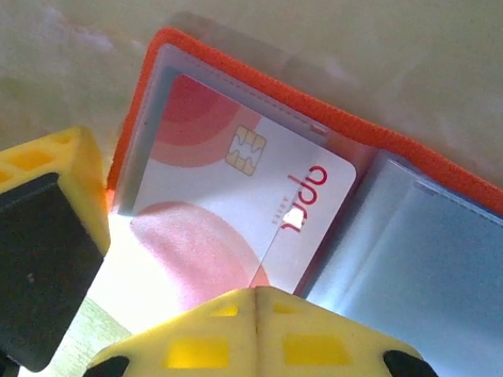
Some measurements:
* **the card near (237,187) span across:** 0.060 meters.
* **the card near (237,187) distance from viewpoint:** 0.121 meters.
